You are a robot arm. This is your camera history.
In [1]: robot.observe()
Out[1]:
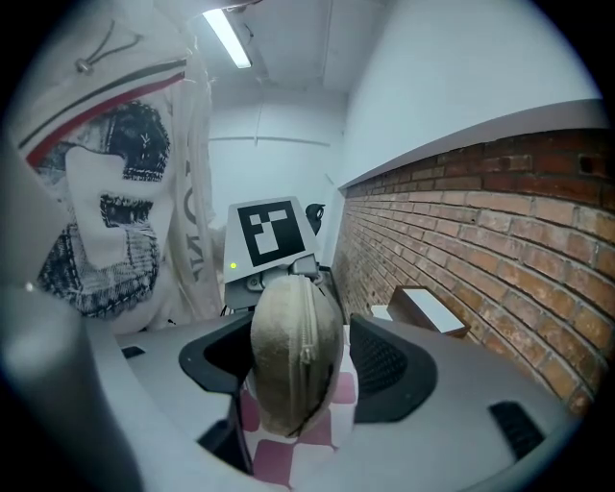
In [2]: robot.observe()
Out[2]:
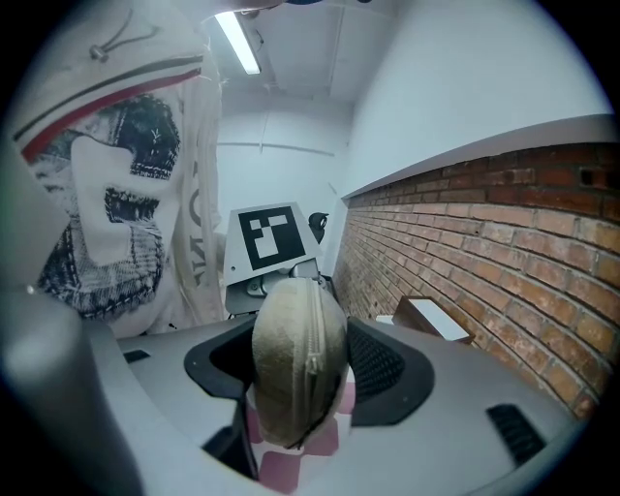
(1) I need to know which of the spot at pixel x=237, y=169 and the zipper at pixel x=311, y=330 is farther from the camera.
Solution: The spot at pixel x=237, y=169.
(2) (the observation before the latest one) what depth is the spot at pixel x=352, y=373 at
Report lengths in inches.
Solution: Estimated at 12 inches.
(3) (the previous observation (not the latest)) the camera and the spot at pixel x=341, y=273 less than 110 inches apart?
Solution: Yes
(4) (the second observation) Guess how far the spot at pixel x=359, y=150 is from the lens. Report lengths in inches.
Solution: It's roughly 55 inches from the lens.
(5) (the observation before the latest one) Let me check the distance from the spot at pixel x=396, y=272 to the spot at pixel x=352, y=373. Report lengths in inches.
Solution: Approximately 24 inches.
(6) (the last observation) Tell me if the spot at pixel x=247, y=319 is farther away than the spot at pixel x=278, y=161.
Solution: No
